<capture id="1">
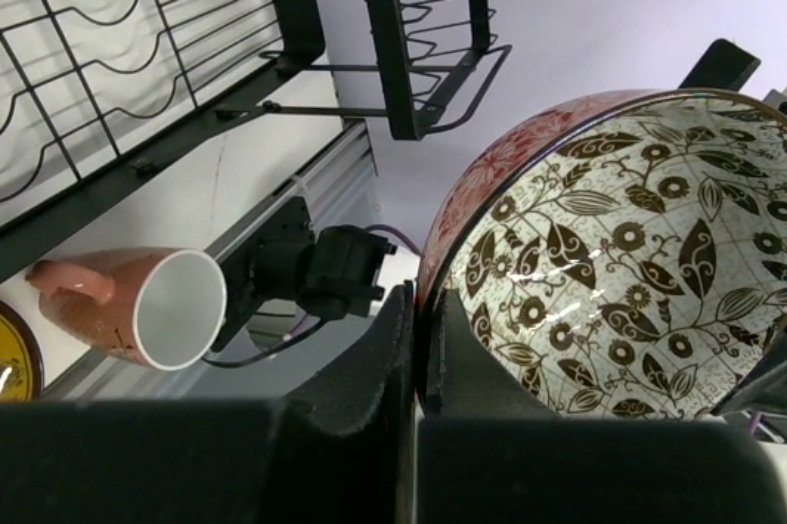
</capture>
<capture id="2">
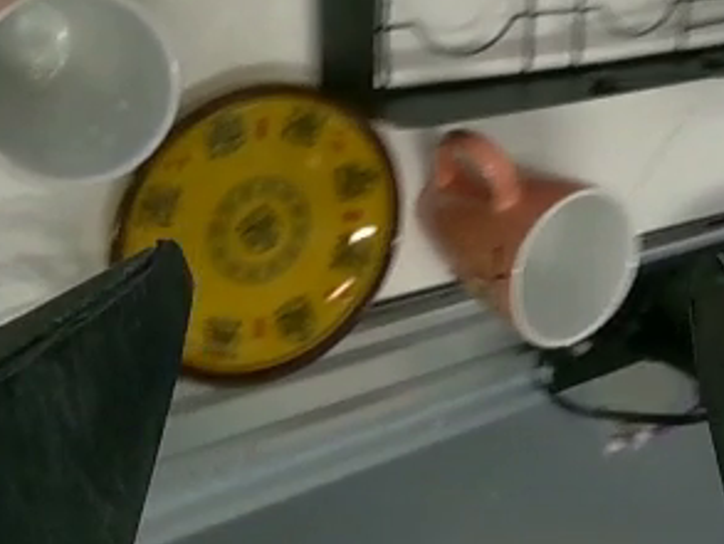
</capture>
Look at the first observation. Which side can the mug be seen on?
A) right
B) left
B

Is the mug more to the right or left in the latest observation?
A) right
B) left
A

